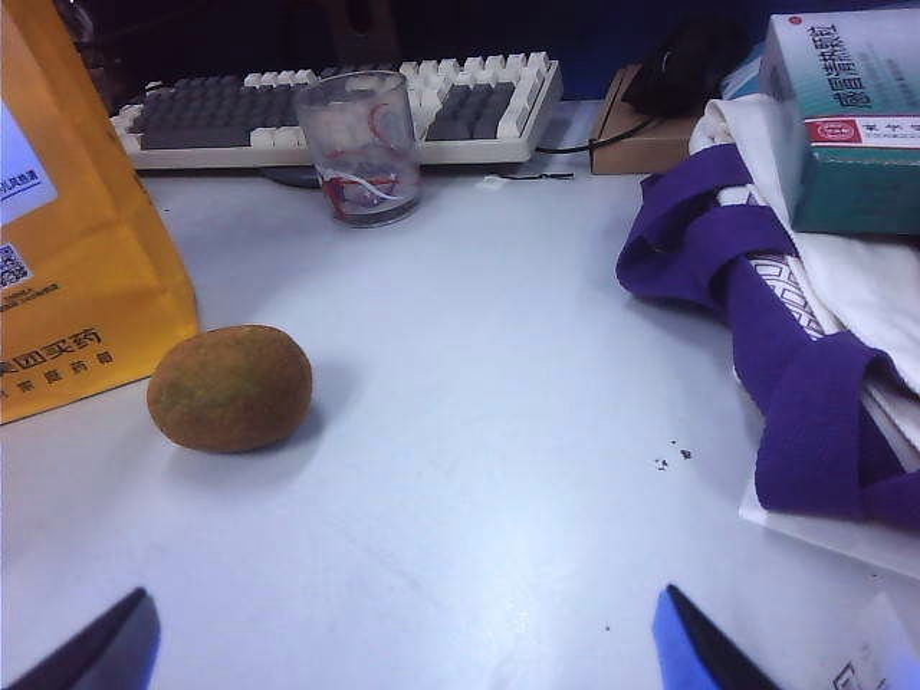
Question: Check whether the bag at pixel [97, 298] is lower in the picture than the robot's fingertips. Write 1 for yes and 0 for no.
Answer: 0

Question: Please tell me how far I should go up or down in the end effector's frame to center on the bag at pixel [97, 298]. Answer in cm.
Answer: down by 7.2

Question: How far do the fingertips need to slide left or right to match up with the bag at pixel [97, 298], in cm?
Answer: left by 18.2

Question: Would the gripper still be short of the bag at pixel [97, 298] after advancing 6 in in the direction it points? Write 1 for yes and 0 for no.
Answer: 1

